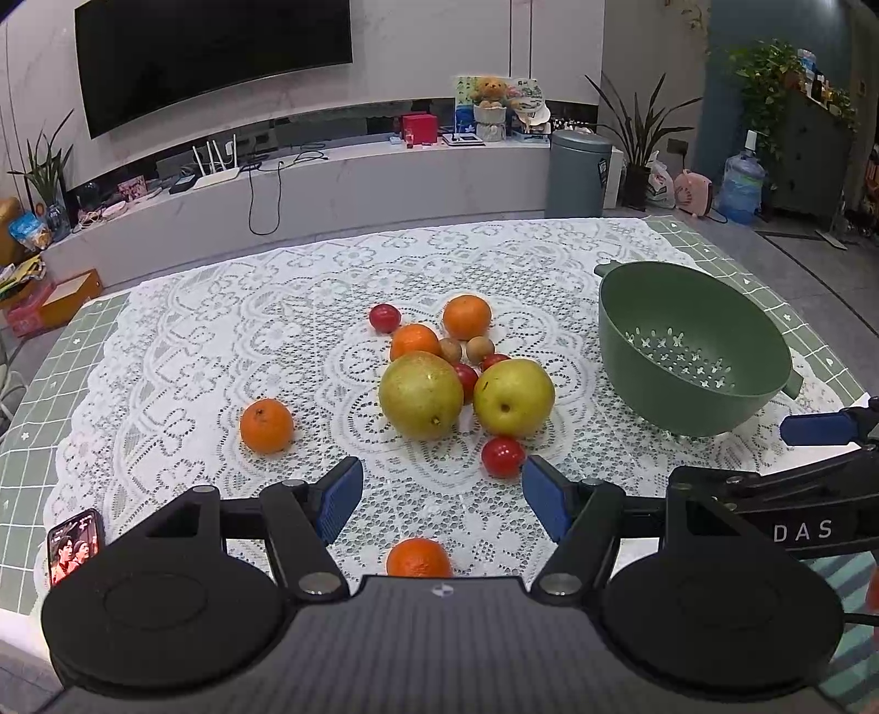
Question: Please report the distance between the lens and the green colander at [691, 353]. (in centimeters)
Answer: Roughly 39.3 cm.

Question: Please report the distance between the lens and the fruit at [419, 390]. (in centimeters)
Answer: Roughly 28.8 cm.

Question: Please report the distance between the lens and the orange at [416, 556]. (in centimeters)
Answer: Roughly 21.3 cm.

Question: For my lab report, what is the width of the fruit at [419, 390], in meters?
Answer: Probably around 0.062 m.

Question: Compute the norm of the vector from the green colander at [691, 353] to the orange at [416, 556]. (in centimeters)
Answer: About 36.1 cm, straight-line.

